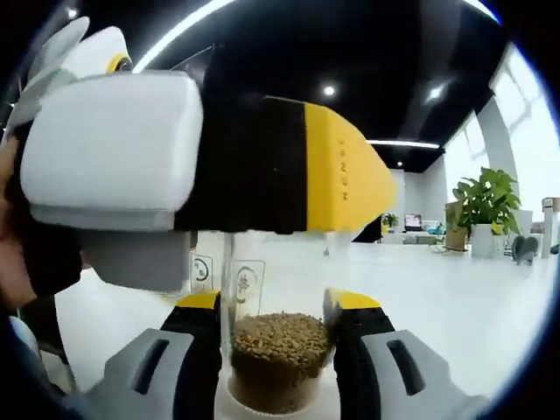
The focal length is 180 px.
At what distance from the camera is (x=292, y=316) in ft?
0.24

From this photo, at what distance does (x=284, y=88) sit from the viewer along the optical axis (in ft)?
8.46

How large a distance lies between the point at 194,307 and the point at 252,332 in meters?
0.03

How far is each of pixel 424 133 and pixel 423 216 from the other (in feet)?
7.30

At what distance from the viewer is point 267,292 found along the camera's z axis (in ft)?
0.24

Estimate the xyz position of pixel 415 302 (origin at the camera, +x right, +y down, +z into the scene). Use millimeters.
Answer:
(202, 137, 189)

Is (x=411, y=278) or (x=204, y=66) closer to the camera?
(x=411, y=278)

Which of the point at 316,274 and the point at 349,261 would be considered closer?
the point at 316,274

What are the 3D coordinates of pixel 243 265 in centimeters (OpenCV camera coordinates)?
(-1.5, 2.4, 7.6)

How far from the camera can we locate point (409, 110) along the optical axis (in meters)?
2.42

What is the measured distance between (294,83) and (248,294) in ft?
10.25

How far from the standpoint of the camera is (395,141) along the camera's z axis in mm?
3111

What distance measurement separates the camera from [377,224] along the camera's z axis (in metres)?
1.05

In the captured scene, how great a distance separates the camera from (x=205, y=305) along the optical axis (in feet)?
0.27

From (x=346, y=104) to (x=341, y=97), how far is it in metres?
0.23

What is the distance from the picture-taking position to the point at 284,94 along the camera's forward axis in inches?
106.71

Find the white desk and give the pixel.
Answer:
(455, 306)

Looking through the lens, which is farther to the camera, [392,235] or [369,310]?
[392,235]

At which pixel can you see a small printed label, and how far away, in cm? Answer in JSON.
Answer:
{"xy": [248, 282], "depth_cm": 7.5}
